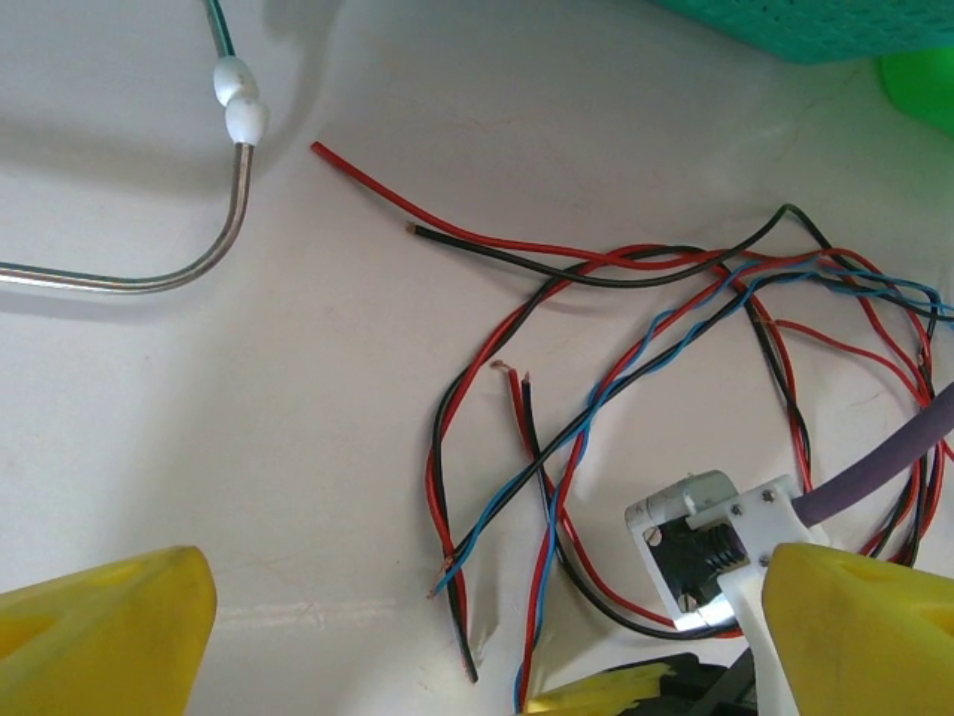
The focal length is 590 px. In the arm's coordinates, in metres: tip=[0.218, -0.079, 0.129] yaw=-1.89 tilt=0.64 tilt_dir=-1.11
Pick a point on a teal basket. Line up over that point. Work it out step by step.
Teal basket: pixel (802, 30)
Spot straight below the gripper: (326, 459)
Error right in the image ≈ 0.190 m
Error up in the image ≈ 0.167 m
Image right, in the arm's axes = (cos(yaw), sin(yaw)) = (cos(-1.89), sin(-1.89)) = (-0.314, -0.949)
Image up, in the arm's axes = (-sin(yaw), cos(yaw)) = (0.949, -0.314)
Move = error right * image right + error up * image up = 0.190 * (-0.314, -0.949) + 0.167 * (0.949, -0.314) = (0.099, -0.233) m
Target = tip + move = (0.218, -0.079) + (0.099, -0.233) = (0.317, -0.312) m
Length of the move = sqrt(0.099^2 + (-0.233)^2) = 0.253 m
Lined up before the move (within 0.02 m)? 0.253 >= 0.02, so no
